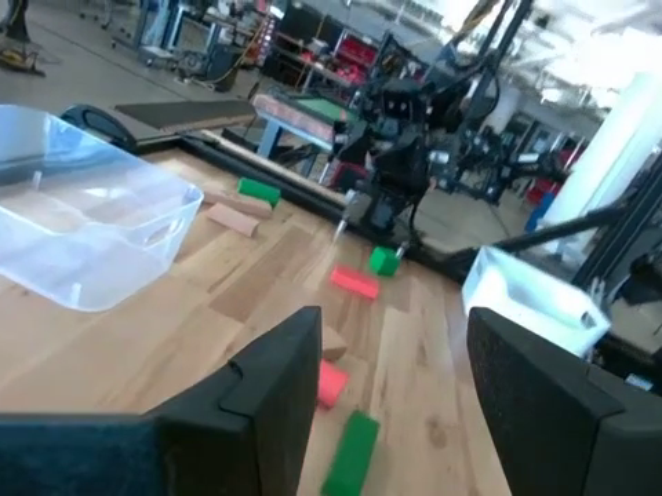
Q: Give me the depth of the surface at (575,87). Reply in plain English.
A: Maybe 393.1 centimeters.
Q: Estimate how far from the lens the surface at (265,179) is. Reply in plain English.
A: Around 77.6 centimeters.
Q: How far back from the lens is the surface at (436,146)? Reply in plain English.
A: I'd estimate 57.7 centimeters.
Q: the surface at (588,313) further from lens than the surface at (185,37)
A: No
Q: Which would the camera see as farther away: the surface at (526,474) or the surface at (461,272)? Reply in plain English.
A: The surface at (461,272), it's more distant.
